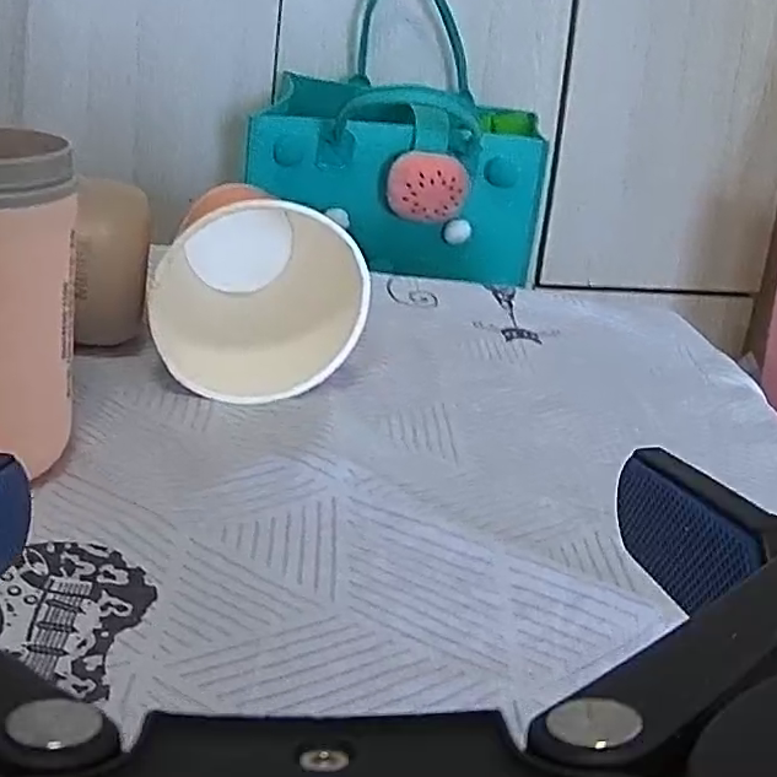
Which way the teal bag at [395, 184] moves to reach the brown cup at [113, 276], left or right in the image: left.
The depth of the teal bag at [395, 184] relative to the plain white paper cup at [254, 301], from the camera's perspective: farther.
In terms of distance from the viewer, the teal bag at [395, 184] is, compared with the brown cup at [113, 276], farther.
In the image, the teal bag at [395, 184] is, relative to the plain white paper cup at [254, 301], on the right.
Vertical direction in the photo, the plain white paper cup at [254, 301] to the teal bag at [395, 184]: up.
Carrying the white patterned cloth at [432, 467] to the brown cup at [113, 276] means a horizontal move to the left in the frame.
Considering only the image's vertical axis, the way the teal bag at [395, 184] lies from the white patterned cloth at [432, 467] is up.
